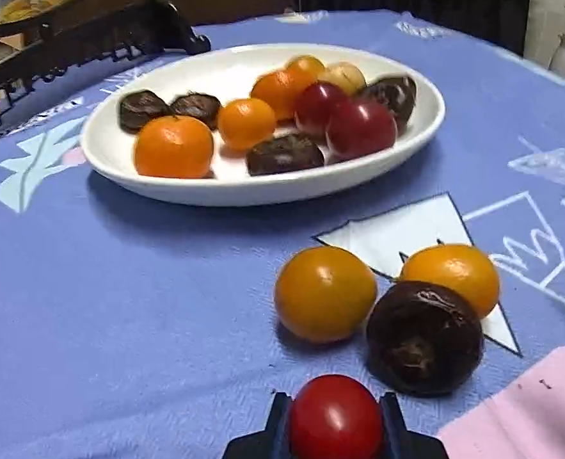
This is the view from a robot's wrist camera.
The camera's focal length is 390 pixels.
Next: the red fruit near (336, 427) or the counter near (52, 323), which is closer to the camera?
The red fruit.
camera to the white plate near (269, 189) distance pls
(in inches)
Around 7.1 inches.
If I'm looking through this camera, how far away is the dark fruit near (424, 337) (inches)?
Around 4.6 inches.
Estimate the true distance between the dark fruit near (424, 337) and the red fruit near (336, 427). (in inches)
Around 1.7 inches.
